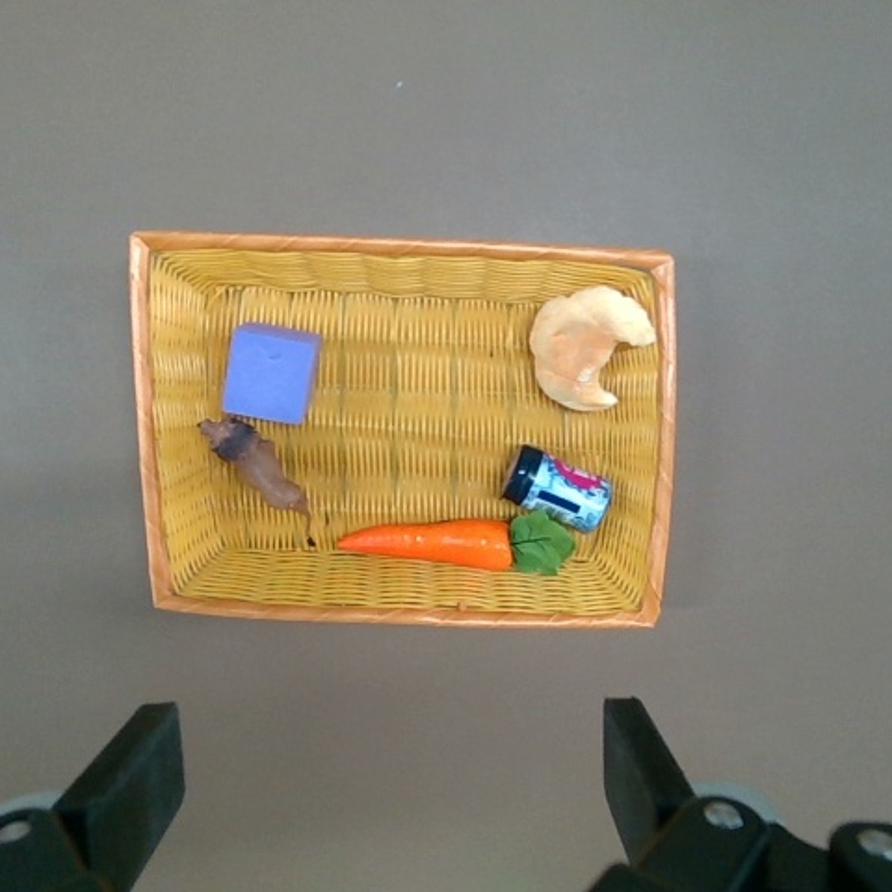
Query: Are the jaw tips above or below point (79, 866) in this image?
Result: above
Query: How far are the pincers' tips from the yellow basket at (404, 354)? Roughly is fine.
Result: 0.44 m
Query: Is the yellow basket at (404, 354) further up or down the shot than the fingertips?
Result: up
